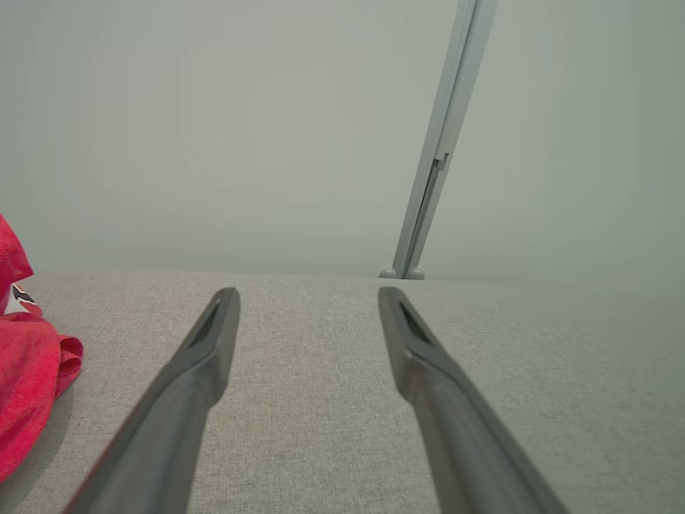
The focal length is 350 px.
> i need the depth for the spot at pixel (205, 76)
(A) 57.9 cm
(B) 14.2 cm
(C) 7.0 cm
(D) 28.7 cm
A
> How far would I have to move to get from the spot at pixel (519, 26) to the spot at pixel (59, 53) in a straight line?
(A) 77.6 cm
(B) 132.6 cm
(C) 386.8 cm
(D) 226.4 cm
A
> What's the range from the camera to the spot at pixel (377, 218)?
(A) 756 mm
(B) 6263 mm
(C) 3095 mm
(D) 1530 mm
A
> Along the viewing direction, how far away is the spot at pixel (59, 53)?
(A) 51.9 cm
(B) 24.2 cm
A
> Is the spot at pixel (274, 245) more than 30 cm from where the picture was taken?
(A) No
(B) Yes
B
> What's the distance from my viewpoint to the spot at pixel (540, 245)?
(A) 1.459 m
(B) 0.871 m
B
